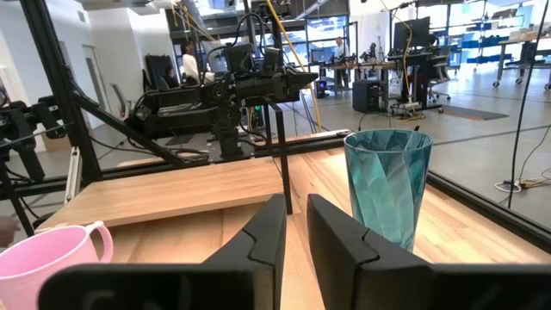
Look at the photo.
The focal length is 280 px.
In a selfie-style mirrored version of this photo, is the teal tumbler located at (397, 177) on the right side?
no
Would the teal tumbler located at (397, 177) lead if the handle located at (98, 225) and the teal tumbler located at (397, 177) got reeled in toward the camera together?
yes
